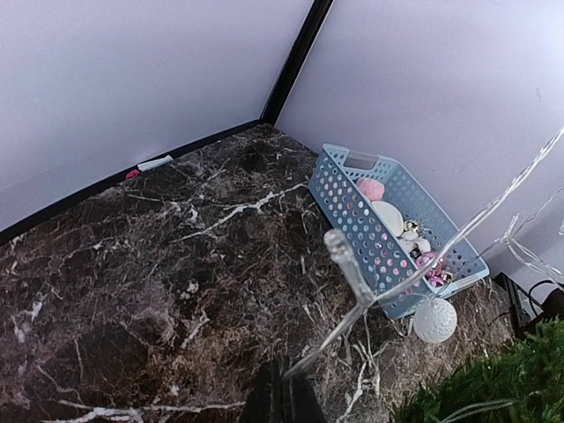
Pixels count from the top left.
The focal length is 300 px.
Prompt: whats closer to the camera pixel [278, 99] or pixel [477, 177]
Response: Pixel [477, 177]

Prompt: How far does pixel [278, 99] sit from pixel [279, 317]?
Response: 55 centimeters

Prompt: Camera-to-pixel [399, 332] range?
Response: 35 centimeters

